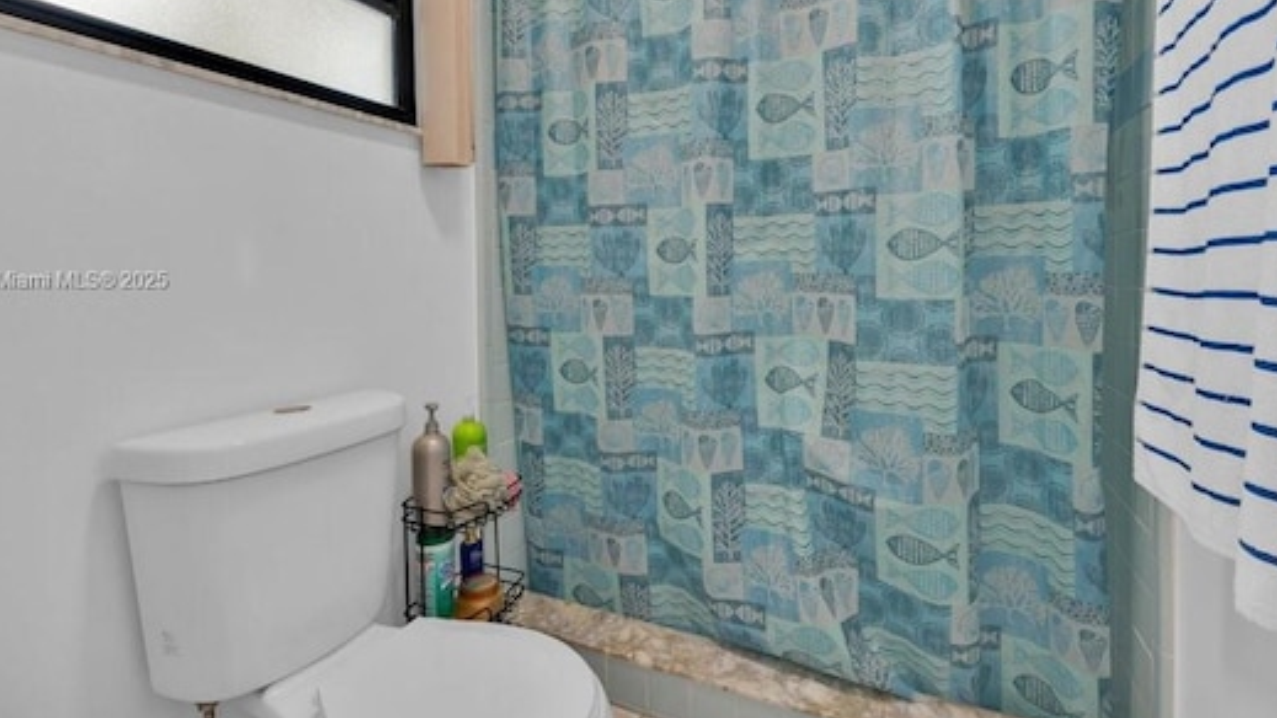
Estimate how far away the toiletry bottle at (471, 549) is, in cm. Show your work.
Edges: (471, 526), (472, 577)
True span ~ 11.8 cm
Apparent span = sqrt((472 - 471)**2 + (577 - 526)**2) = 51 px
Focal length ~ 610 px
Depth = focal length * true span / apparent span = 610 * 11.8 / 51 = 141.1 cm
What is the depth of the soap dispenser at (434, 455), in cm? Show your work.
Edges: (430, 402), (430, 524)
True span ~ 26.5 cm
Apparent span = 524 - 402 = 122 px
Depth = focal length * true span / apparent span = 610 * 26.5 / 122 = 132.5 cm
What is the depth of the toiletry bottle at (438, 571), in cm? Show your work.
Edges: (437, 526), (440, 618)
True span ~ 19.2 cm
Apparent span = sqrt((440 - 437)**2 + (618 - 526)**2) = 92 px
Depth = focal length * true span / apparent span = 610 * 19.2 / 92 = 127.3 cm
